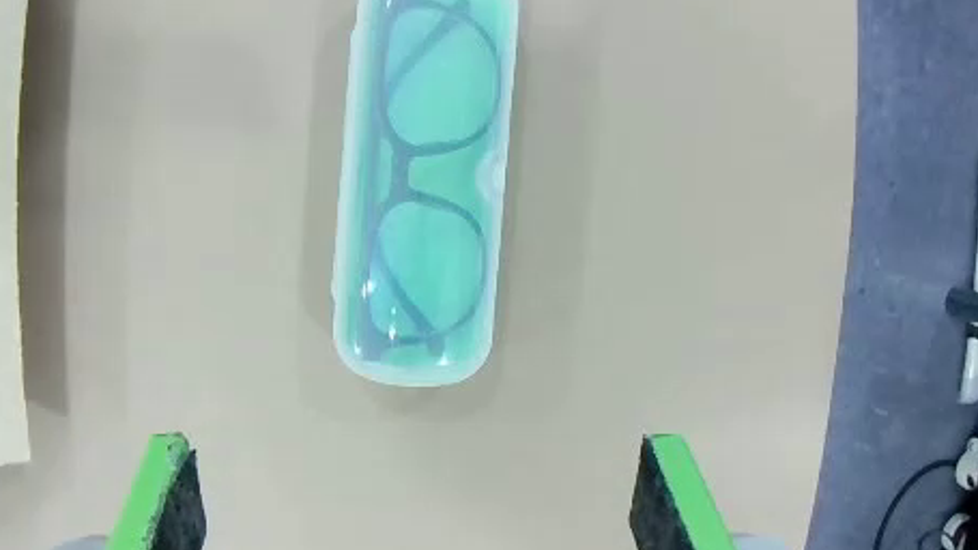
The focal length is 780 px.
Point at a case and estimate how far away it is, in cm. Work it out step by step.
Pixel: (428, 168)
Edges: (340, 162), (505, 175)
Size in pixels = √((505 − 340)² + (175 − 162)²) = 166 px
Real size ≈ 6.1 cm
Depth = focal length × real size / size in pixels = 780 × 6.1 / 166 = 28.7 cm
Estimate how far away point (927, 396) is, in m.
1.230
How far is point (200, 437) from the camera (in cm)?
30.6
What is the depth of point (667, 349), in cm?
31.9
